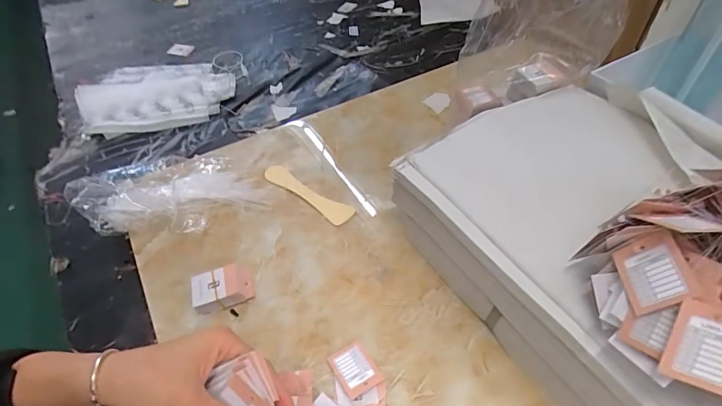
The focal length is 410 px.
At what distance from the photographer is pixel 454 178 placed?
52.7 centimetres

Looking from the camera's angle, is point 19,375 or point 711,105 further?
point 711,105

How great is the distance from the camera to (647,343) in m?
0.269

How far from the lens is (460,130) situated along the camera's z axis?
490 mm

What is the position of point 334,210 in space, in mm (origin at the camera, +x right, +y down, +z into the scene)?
(-35, 9, 548)

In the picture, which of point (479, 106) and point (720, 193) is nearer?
point (720, 193)

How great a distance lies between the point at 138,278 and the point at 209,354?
255 mm

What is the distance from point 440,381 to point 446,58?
0.614 metres

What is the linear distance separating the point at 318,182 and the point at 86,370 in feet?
1.189

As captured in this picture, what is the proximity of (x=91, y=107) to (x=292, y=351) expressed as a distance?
0.582 metres

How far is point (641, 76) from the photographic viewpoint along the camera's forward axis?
1.910 feet

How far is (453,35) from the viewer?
86.9cm

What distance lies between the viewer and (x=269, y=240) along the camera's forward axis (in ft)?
1.725

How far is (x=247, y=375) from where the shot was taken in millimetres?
295

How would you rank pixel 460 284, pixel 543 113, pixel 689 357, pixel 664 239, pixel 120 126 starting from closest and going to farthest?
pixel 689 357
pixel 664 239
pixel 460 284
pixel 543 113
pixel 120 126

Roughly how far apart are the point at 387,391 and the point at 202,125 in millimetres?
539

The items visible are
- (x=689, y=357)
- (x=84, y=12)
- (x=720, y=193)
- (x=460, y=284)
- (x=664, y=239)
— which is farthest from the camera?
(x=84, y=12)

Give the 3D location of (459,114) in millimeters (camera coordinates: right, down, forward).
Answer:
(138, -125, 576)

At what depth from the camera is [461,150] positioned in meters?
0.512

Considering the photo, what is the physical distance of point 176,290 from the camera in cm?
47.5

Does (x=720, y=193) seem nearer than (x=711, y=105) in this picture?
Yes

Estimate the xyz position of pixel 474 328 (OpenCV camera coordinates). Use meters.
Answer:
(0.121, 0.134, 0.438)

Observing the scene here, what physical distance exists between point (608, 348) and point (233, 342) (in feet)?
0.922
